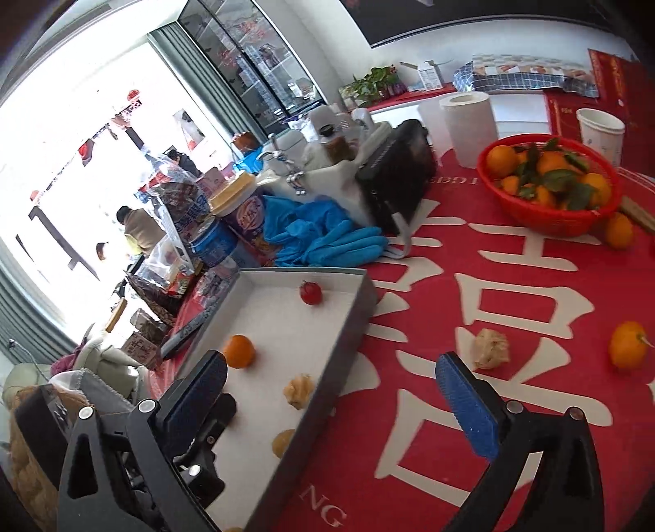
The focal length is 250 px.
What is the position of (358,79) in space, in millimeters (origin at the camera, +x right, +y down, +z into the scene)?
(220, -1544, 1486)

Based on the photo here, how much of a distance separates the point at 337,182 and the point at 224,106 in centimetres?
243.9

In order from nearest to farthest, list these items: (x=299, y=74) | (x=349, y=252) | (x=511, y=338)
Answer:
(x=511, y=338) < (x=349, y=252) < (x=299, y=74)

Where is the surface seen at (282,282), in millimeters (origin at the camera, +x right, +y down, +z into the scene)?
(-58, 2, 304)

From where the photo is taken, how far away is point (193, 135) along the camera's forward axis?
2701 mm

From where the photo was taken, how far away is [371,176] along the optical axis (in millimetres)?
229

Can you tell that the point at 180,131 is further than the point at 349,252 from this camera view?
Yes

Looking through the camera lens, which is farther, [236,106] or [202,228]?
[236,106]

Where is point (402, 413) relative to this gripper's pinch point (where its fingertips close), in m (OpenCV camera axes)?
(0.050, 0.058, 0.028)

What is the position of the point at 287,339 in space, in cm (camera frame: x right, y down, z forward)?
(-4.5, 6.1, 25.6)

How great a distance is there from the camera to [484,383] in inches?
3.00

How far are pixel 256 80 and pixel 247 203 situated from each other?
7.230 feet

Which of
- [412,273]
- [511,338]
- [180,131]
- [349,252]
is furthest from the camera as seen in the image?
[180,131]

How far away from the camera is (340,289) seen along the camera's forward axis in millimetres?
257

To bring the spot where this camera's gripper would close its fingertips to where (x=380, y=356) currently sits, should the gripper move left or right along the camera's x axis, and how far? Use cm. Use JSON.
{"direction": "right", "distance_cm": 4.0}

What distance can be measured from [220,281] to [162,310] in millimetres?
207

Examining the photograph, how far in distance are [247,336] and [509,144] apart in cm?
39.5

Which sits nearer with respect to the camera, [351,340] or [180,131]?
[351,340]

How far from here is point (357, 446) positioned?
15.5 cm

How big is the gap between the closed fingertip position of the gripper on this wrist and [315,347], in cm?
10.6

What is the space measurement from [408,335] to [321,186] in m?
0.185

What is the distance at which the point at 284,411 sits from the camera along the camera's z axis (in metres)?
0.199

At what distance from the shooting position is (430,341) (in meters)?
0.183

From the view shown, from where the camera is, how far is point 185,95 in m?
1.699

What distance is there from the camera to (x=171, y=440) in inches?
2.21

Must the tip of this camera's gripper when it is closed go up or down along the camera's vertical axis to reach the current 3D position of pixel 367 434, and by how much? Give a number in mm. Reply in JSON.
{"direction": "down", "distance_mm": 76}

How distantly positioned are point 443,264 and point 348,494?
0.212 m
